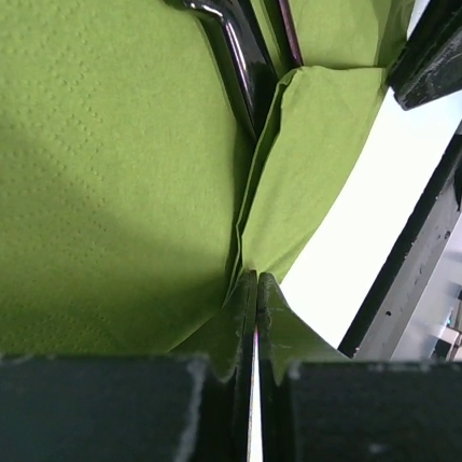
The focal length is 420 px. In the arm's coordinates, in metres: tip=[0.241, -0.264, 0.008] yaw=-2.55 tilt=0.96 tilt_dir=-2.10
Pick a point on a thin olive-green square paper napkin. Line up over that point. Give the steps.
Thin olive-green square paper napkin: at (73, 165)
Where the gripper would land: (248, 279)
Offset right in the image ≈ -0.054 m
Offset up in the image ≈ 0.061 m
Image right, in the arm's axes = (cos(yaw), sin(yaw)) = (cos(-2.55), sin(-2.55)) = (-0.830, -0.558)
Image up, in the arm's axes = (-sin(yaw), cos(yaw)) = (0.558, -0.830)
Move = offset right × image right + offset up × image up = -0.054 × (-0.830, -0.558) + 0.061 × (0.558, -0.830) = (0.079, -0.020) m
New position = tip + move = (0.241, -0.264) + (0.079, -0.020) = (0.320, -0.284) m
Distance to move = √(0.079² + (-0.020)²) = 0.081 m
Already lined up (within 0.02 m)? 0.081 ≥ 0.02, so no
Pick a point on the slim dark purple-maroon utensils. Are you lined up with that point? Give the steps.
Slim dark purple-maroon utensils: at (235, 46)
Where the gripper would land: (248, 279)
Offset right in the image ≈ -0.008 m
Offset up in the image ≈ 0.078 m
Image right, in the arm's axes = (cos(yaw), sin(yaw)) = (cos(-2.55), sin(-2.55)) = (-0.830, -0.558)
Image up, in the arm's axes = (-sin(yaw), cos(yaw)) = (0.558, -0.830)
Move = offset right × image right + offset up × image up = -0.008 × (-0.830, -0.558) + 0.078 × (0.558, -0.830) = (0.050, -0.060) m
New position = tip + move = (0.241, -0.264) + (0.050, -0.060) = (0.291, -0.324) m
Distance to move = √(0.050² + (-0.060)²) = 0.078 m
Lined up (within 0.02 m)? 0.078 ≥ 0.02, so no
